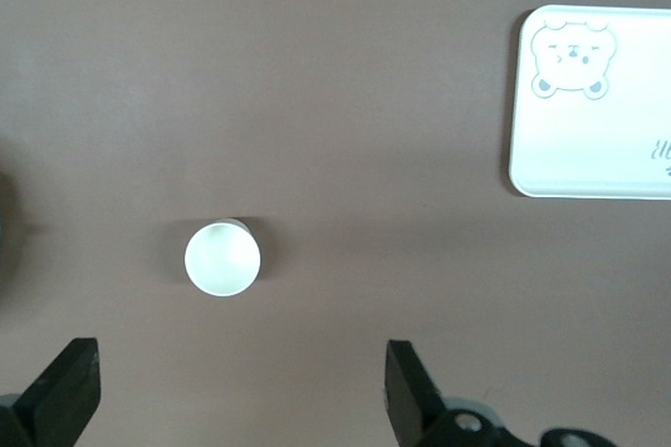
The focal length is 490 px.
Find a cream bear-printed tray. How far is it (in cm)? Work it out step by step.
Location: (583, 127)
Edge pixels: (588, 198), (593, 6)
Span in the image = √((593 - 588)² + (198 - 6)²) = 192 px
True span ≈ 22.4 cm
Depth = focal length · true span / span in the image = 490 · 22.4 / 192 = 57.2 cm
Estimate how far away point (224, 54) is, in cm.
55.6
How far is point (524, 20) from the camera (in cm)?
56.1
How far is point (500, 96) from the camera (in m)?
0.57
